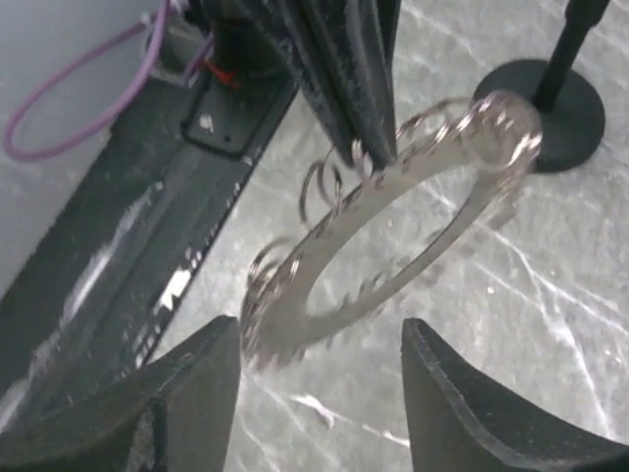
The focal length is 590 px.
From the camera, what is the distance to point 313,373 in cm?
40.2

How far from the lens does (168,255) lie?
0.45 meters

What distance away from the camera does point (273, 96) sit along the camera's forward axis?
505 millimetres

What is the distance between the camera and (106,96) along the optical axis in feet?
1.69

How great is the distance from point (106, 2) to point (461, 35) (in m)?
0.33

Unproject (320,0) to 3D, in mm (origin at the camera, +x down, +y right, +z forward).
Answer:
(-51, 1, 129)

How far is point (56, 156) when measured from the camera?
0.49 m

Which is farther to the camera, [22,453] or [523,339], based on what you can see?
[523,339]

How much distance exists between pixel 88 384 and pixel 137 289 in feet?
0.24

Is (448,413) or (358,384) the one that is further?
(358,384)

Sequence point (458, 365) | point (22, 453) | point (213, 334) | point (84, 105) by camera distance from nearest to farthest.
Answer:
point (22, 453)
point (458, 365)
point (213, 334)
point (84, 105)

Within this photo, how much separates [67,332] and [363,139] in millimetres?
336

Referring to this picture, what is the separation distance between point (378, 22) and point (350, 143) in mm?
34

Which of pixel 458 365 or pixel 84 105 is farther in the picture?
pixel 84 105

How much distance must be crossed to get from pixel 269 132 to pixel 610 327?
304 mm

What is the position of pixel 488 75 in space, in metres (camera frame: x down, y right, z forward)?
(-0.137, 0.149, 0.501)

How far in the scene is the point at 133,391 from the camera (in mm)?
97

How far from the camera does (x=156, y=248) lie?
0.45 meters

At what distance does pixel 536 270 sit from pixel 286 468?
0.23 m

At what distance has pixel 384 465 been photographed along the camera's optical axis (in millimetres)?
372

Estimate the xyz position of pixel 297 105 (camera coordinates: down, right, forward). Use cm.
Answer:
(-11.1, -1.4, 50.9)

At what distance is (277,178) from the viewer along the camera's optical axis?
1.563ft

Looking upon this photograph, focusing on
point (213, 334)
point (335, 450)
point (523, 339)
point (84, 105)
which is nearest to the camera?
point (213, 334)
